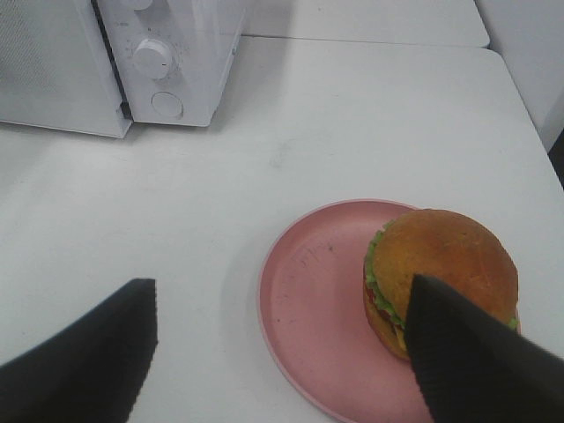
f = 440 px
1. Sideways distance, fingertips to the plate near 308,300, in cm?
right: 2.9
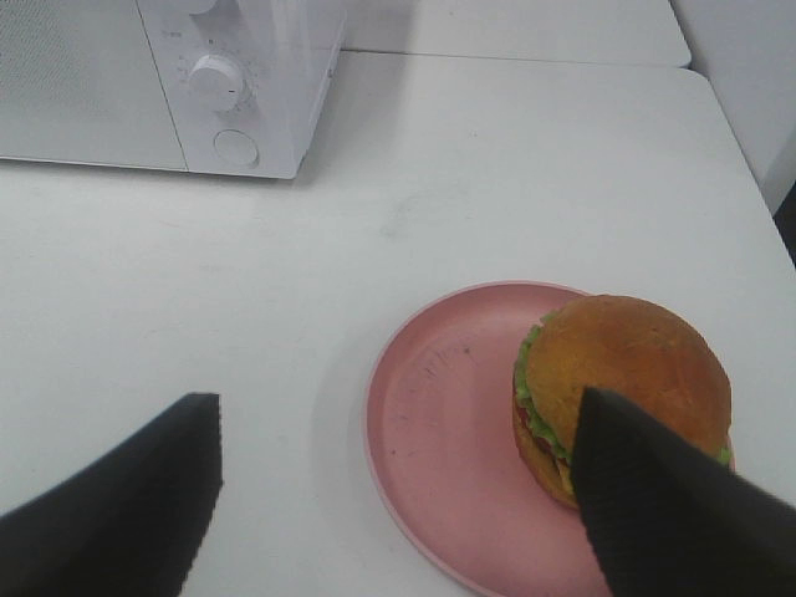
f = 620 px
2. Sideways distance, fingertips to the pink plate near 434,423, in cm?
right: 2.8
